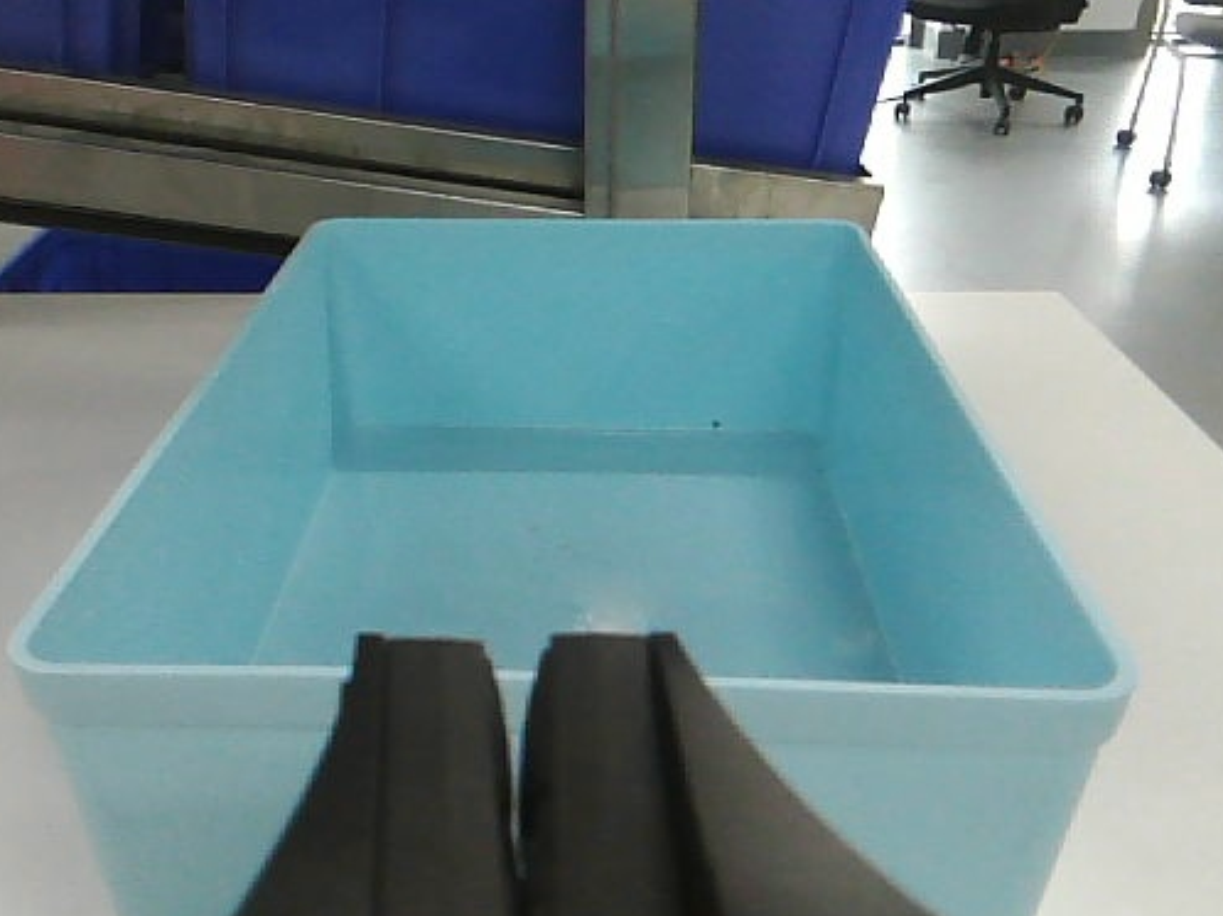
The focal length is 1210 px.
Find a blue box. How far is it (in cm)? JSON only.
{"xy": [497, 430], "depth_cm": 55.5}
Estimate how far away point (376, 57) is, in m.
0.741
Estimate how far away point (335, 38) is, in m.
0.741
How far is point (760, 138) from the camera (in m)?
0.771
